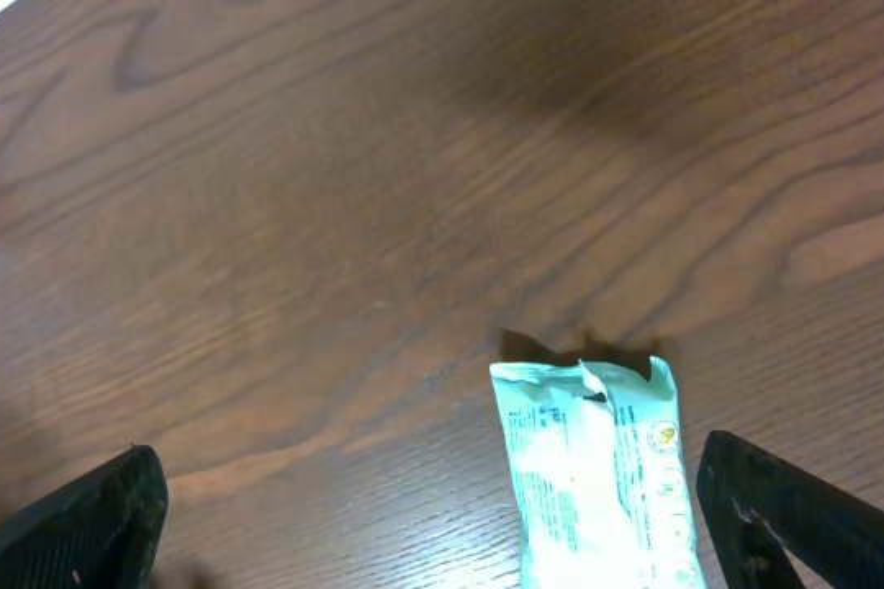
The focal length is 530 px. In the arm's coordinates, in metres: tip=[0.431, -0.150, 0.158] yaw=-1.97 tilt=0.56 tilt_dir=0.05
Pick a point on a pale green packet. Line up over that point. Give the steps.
Pale green packet: at (590, 418)
Going straight down, the gripper lands at: (506, 395)
Offset right in the picture: about 0.035 m
Offset up in the picture: about -0.008 m
Picture right, in the arm's axes = (cos(yaw), sin(yaw)) = (cos(-1.97), sin(-1.97)) = (-0.389, -0.921)
Picture up, in the arm's axes = (-sin(yaw), cos(yaw)) = (0.921, -0.389)
Move = offset right * picture right + offset up * picture up = 0.035 * (-0.389, -0.921) + (-0.008) * (0.921, -0.389) = (-0.021, -0.029) m
Goal = tip + move = (0.431, -0.150) + (-0.021, -0.029) = (0.410, -0.179) m
Length of the move = sqrt((-0.021)^2 + (-0.029)^2) = 0.036 m
Lined up already (within 0.02 m)? 0.036 >= 0.02, so no
